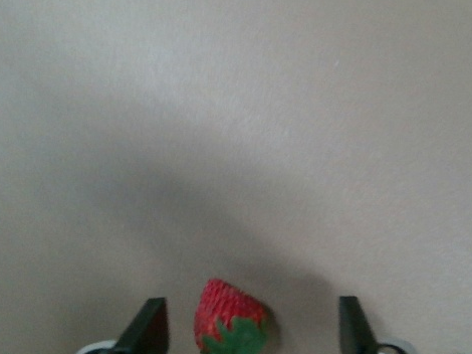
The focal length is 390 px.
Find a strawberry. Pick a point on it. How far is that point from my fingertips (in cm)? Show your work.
Where the fingertips would meet: at (253, 311), depth ≈ 16.4 cm
Strawberry: at (230, 321), depth ≈ 16.0 cm
Ahead = object depth − fingertip depth = 16.0 − 16.4 = -0.4 cm
Right of the fingertips ≈ -0.9 cm
Down from the fingertips ≈ 0.3 cm
Total distance = √(ahead² + right² + down²) = √((-0.4)² + (-0.9)² + 0.3²) = 1.0 cm
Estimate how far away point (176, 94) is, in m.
0.21
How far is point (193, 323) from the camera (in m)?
0.18
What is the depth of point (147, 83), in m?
0.21
